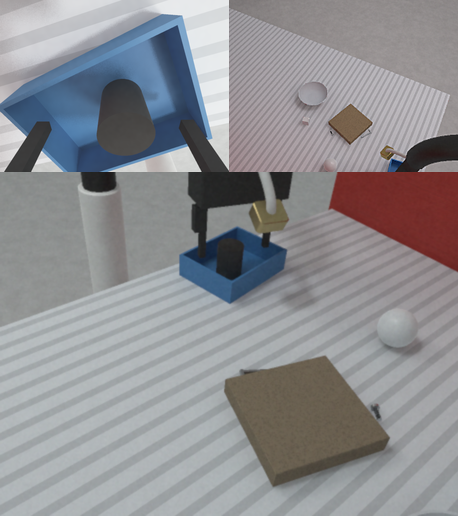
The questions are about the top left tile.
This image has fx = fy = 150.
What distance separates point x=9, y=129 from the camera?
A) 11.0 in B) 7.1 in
B)
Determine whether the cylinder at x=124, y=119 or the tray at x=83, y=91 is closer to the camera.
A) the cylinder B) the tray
A)
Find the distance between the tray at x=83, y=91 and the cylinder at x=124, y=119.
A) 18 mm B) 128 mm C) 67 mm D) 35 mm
C)
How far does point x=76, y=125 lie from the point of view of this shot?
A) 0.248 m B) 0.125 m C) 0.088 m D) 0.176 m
D)
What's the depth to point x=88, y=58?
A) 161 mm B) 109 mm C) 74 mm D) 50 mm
B)
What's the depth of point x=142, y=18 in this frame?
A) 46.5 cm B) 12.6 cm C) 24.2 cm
B)
